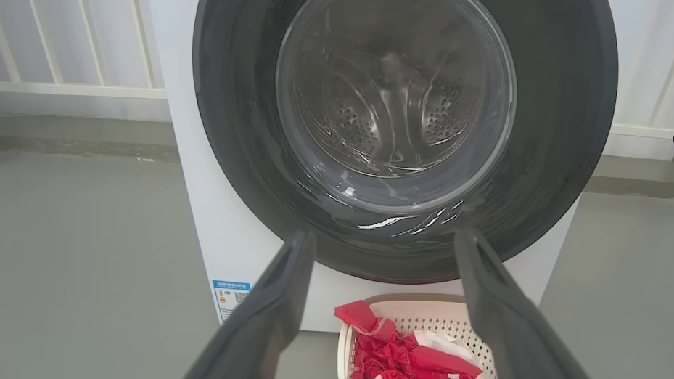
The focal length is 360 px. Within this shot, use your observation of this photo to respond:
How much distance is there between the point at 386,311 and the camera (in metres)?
0.606

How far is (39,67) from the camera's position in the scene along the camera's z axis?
5.014 ft

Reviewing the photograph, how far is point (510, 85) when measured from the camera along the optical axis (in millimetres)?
419

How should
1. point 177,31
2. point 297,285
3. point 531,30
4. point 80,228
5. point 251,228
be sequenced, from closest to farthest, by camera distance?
point 297,285 → point 531,30 → point 177,31 → point 251,228 → point 80,228

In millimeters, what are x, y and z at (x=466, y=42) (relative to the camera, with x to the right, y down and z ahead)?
(162, -183, 426)

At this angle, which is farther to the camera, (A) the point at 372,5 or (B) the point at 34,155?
(B) the point at 34,155

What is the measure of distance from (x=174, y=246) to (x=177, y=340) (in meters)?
0.335

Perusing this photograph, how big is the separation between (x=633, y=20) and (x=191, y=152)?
2.001 ft

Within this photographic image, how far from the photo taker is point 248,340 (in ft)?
0.238

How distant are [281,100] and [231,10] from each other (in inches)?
4.89

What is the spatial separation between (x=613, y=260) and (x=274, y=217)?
3.169 ft

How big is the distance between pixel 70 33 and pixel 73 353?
1293 mm

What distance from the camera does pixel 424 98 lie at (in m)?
0.488

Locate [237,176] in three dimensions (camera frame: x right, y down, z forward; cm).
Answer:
(-13.5, -1.7, 51.7)

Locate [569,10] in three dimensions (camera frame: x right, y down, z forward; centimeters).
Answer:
(24.6, -19.1, 34.6)

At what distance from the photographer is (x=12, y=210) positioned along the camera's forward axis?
1.179 meters

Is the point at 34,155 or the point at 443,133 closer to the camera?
the point at 443,133

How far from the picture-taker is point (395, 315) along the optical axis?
60.9 centimetres

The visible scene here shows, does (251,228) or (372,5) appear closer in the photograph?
(372,5)

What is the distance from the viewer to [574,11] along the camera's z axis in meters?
0.343

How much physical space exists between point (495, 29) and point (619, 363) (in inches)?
27.10

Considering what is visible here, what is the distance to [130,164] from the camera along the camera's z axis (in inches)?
59.22

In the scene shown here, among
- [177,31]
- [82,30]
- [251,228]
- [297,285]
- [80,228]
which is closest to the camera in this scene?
[297,285]
